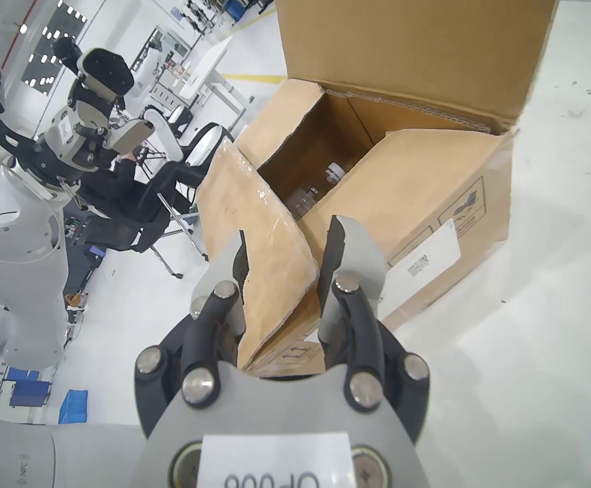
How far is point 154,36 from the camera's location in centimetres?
491.0

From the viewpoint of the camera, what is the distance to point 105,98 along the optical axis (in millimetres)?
270

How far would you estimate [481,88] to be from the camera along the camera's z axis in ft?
0.350

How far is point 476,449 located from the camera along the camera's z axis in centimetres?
16.5

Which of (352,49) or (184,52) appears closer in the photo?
(352,49)

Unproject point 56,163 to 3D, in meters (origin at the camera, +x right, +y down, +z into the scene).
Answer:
(-0.270, -0.085, 0.242)

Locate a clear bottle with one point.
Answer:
(333, 172)

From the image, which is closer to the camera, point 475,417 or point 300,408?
point 300,408

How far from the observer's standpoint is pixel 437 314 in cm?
22.2

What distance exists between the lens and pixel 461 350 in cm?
19.9

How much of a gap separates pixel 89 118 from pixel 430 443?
0.500 m

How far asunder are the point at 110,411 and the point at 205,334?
308.0 centimetres

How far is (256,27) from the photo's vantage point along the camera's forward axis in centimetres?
382.2

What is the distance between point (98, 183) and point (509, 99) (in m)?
1.771

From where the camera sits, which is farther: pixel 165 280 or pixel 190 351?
pixel 165 280

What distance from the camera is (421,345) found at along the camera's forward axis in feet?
0.724

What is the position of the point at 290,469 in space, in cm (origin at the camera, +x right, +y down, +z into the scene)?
(0.1, 4.8, 4.3)

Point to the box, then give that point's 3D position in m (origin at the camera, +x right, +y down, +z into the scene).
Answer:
[462, 218], at (0.113, -0.012, 0.138)
